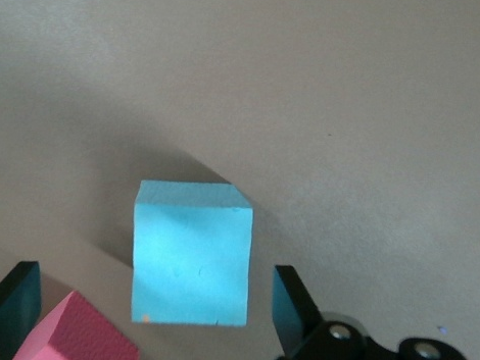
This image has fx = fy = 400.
Sweeping a vertical line from the image's left edge toward its right, would it reach the pink block at pixel (75, 341) before the light blue block at pixel (191, 225)? yes
In the camera image, which one lacks the other on its left side: the light blue block at pixel (191, 225) or the pink block at pixel (75, 341)? the pink block
In top-left-origin pixel coordinates, is the y of the light blue block at pixel (191, 225) minus the y of the pink block at pixel (75, 341) positive or negative? negative
Which of the light blue block at pixel (191, 225) or the pink block at pixel (75, 341) has the larger y coordinate if y increases upward in the image? the light blue block
